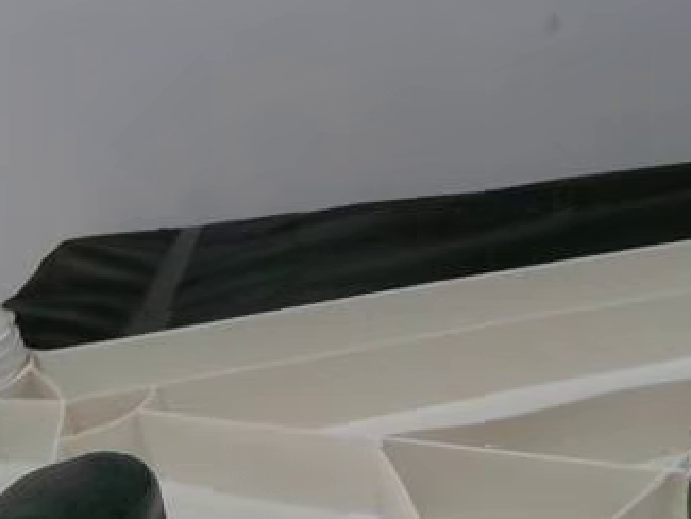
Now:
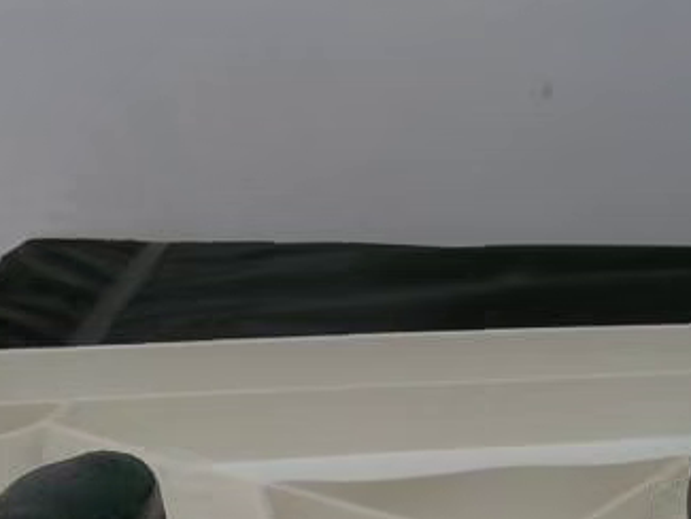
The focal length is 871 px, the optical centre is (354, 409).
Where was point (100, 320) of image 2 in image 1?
[156, 307]
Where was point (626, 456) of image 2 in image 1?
out of view
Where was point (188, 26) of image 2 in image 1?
[191, 3]
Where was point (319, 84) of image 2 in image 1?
[331, 44]
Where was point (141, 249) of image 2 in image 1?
[176, 236]
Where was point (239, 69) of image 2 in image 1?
[247, 40]
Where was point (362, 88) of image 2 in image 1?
[374, 42]
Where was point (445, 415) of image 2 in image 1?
[533, 351]
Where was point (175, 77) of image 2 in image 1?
[184, 58]
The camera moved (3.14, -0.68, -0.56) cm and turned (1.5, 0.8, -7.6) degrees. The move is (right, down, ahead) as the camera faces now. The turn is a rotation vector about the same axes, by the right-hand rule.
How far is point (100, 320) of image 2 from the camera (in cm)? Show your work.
Match in image 1: (156, 307)
Lens distortion: small
With the camera's turn undone = (156, 307) rotated by (-1.5, -0.8, 7.6) degrees = (158, 304)
Parallax in x = 158 - 100 = 58 px
Pixels from centre = 158 - 354 = -196 px
Depth = (focal length * move right - pixels from centre * move ahead) / parallax = (871 * 3.14 - (-196) * (-0.56)) / 58 = (2734.94 - 109.76) / 58 = 2625.18 / 58 = 45.3 cm
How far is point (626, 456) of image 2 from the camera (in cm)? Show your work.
Match in image 1: out of view, so can't triangulate
Depth: about 34.9 cm
